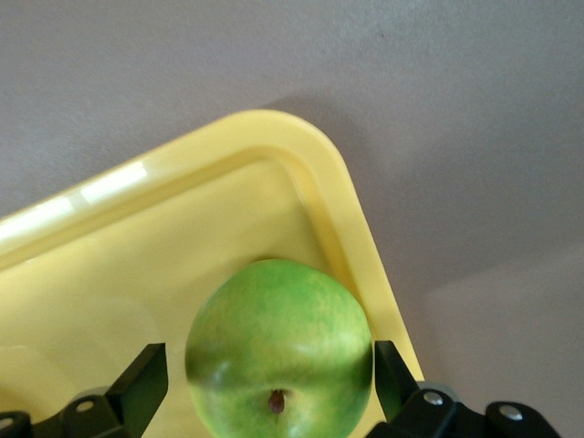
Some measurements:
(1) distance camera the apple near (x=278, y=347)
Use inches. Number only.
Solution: 5.0
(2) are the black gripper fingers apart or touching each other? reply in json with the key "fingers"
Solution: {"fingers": "apart"}
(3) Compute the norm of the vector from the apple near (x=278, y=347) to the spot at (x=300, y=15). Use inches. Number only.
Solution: 5.3
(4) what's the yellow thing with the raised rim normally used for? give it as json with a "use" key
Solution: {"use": "holding or carrying items such as food"}
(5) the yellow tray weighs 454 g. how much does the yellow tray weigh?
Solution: the yellow tray weighs 454 g.
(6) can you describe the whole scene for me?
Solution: a green apple sits in a yellow tray with a rounded corner, on a plain grey surface. two black gripper fingers reach in from the bottom of the view, one on each side of the apple.
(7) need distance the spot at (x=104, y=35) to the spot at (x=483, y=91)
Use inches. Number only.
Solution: 6.7
